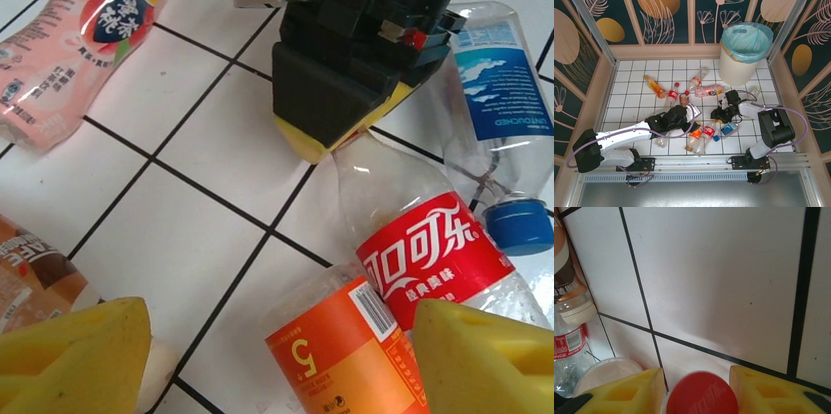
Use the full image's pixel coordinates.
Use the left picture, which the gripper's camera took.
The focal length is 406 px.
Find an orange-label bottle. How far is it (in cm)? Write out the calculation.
Pixel: (349, 353)
Edge pixels: (292, 391), (400, 329)
Apparent size = sqrt((400 - 292)**2 + (391 - 329)**2) = 125 px
Actual size ~ 5.5 cm
Distance = focal length * actual size / apparent size = 406 * 5.5 / 125 = 17.9 cm
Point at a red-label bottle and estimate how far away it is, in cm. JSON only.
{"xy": [429, 262], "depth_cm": 18.0}
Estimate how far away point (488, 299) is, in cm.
17.4
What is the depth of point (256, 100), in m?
0.30
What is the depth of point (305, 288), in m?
0.24
